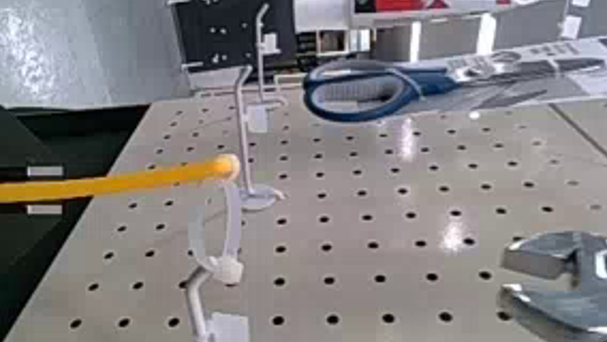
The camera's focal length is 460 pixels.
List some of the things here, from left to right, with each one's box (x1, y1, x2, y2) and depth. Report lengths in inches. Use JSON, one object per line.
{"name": "white pegboard hook", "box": [233, 66, 284, 212], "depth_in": 13.5}
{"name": "blue scissors", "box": [304, 58, 605, 122], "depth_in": 10.7}

